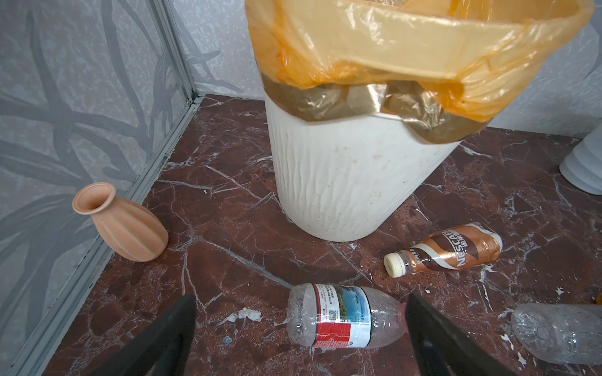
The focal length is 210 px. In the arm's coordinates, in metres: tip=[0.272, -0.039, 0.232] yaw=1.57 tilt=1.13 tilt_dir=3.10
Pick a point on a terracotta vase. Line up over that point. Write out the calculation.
Terracotta vase: at (132, 231)
Going straight down, the gripper lands at: (283, 345)
Offset right in the image: about -0.191 m
Offset up in the image: about 0.104 m
Image right, in the arm's axes = (cos(yaw), sin(yaw)) = (cos(1.57), sin(1.57)) = (0.001, 1.000)
Image up, in the arm's axes = (-sin(yaw), cos(yaw)) = (-1.000, 0.001)
Move = offset right * image right + offset up * image up = -0.191 * (0.001, 1.000) + 0.104 * (-1.000, 0.001) = (-0.104, -0.191) m
Target = tip + move = (0.272, -0.039) + (-0.104, -0.191) = (0.168, -0.230) m
Distance to move = sqrt((-0.104)^2 + (-0.191)^2) = 0.217 m
Lined up to begin with (within 0.02 m)? 0.217 >= 0.02, so no
